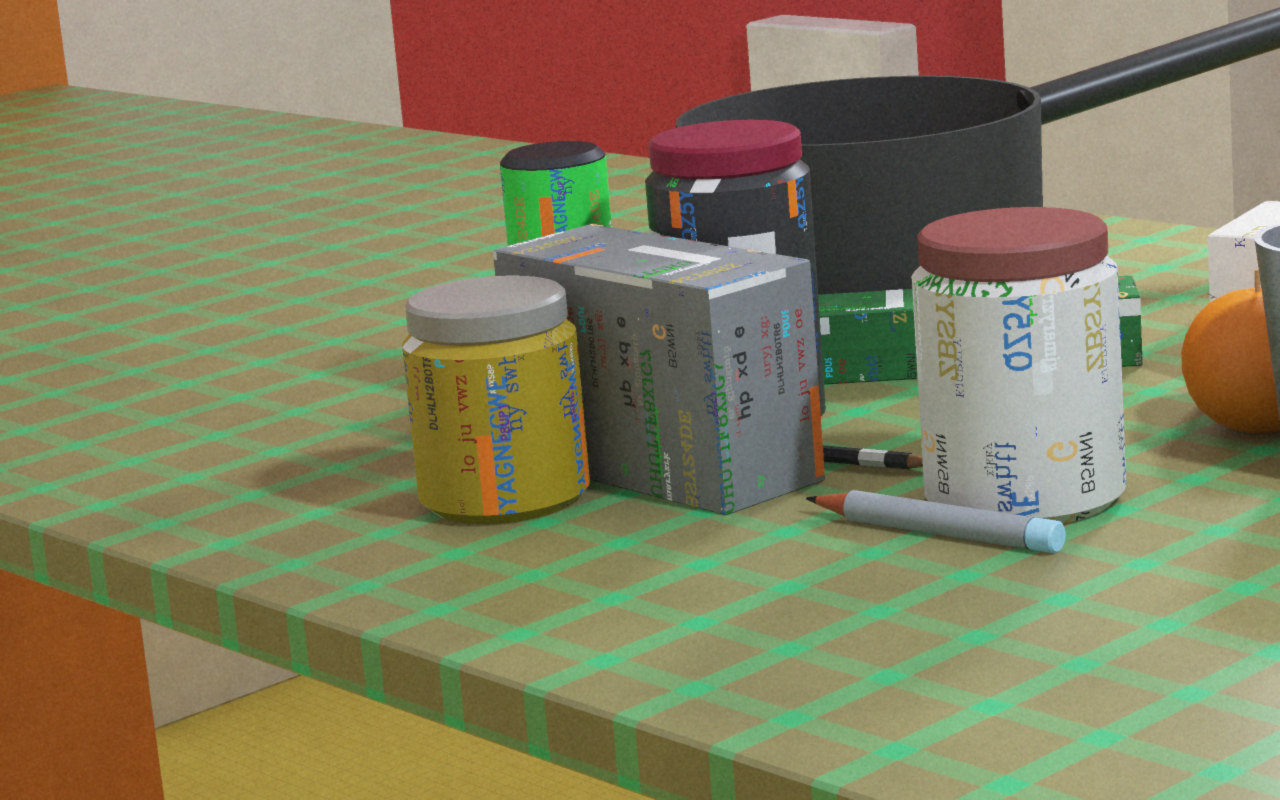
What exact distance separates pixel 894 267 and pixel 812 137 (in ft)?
0.65

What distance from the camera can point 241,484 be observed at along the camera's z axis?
4.748ft

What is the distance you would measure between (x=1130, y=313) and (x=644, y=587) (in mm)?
377

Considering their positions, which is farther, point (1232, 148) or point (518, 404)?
point (1232, 148)

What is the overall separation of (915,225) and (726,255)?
0.724 feet

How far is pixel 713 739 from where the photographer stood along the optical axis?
42.71 inches

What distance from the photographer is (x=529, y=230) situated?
4.869ft

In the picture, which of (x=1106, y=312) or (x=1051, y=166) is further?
(x=1051, y=166)

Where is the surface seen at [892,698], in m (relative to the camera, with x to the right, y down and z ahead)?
(0.094, 0.111, 1.109)

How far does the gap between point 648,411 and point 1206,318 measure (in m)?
0.26

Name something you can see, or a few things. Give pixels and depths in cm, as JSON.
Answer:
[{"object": "jar", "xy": [1020, 363], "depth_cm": 126.1}]

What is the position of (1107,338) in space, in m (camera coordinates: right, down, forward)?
(0.199, -0.026, 1.276)

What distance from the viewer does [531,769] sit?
3.08 m

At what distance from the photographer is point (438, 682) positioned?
1194mm

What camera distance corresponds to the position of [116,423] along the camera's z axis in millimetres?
1575

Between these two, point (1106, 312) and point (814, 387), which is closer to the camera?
point (1106, 312)

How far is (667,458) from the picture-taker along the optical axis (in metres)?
1.36

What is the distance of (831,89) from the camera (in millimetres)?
1736
